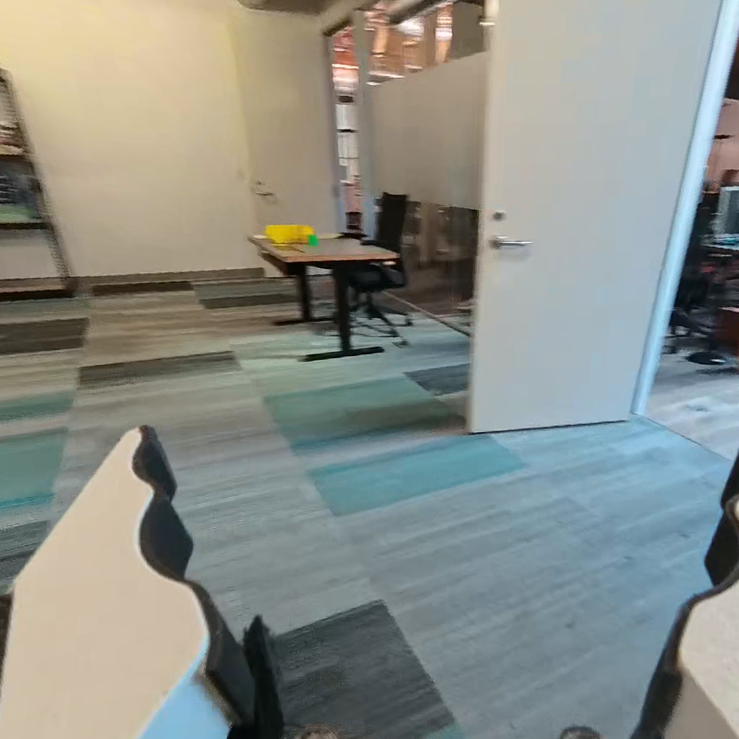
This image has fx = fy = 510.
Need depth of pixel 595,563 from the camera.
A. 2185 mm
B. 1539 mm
B

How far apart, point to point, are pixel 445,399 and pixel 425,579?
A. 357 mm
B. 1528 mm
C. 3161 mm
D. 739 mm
B

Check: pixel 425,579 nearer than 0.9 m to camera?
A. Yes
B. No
B

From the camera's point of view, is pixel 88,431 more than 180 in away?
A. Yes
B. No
B

